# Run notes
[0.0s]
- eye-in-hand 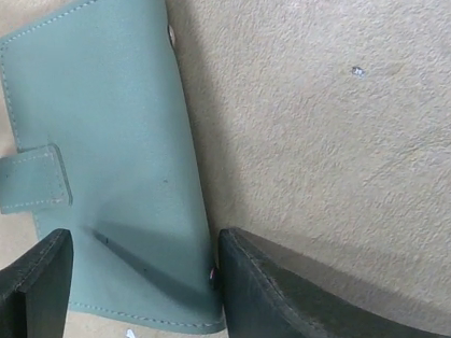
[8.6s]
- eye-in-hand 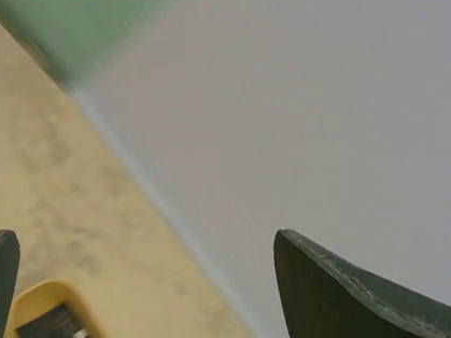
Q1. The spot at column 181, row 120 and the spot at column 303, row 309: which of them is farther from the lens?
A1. spot at column 181, row 120

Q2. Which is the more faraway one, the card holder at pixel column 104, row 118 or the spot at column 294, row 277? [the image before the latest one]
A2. card holder at pixel column 104, row 118

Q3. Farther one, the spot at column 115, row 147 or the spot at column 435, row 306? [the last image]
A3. spot at column 115, row 147

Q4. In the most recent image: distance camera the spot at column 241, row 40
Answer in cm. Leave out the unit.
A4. 66.7

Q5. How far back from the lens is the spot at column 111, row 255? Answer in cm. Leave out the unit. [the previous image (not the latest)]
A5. 15.4

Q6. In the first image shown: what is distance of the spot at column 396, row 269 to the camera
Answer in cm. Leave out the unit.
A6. 12.9

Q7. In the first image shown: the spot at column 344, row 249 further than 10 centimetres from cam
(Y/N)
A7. Y

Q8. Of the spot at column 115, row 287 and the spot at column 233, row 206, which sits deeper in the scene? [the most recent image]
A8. spot at column 233, row 206

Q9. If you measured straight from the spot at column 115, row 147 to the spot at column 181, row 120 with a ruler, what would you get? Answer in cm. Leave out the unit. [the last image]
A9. 12.5

